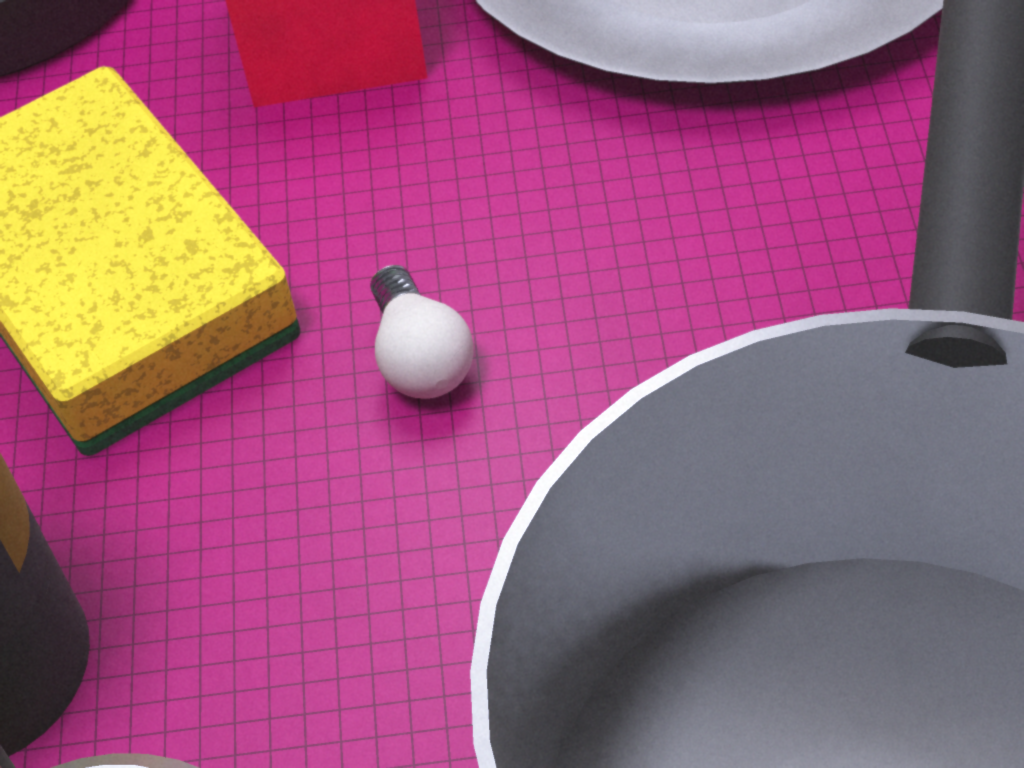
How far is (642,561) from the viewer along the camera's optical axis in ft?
1.40

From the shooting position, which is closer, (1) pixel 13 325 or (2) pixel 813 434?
(2) pixel 813 434

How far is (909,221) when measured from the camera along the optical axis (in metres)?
0.53

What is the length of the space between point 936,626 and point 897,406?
0.07 meters

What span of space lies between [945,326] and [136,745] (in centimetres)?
21.6

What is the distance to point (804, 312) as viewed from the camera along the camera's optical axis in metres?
0.51

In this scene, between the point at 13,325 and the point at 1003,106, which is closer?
the point at 1003,106

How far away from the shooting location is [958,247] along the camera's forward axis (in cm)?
39.5

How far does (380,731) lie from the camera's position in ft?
1.46

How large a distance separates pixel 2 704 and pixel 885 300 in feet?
0.84

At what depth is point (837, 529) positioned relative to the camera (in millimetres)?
448

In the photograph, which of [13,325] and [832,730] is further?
[13,325]

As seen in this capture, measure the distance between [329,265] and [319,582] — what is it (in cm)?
10.7

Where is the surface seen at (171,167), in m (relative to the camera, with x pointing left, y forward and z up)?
(0.097, 0.527, 0.062)

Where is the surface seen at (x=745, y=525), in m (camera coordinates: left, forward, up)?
(-0.055, 0.439, -0.034)

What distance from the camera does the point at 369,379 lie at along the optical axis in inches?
20.09

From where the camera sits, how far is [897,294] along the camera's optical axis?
51.3 centimetres
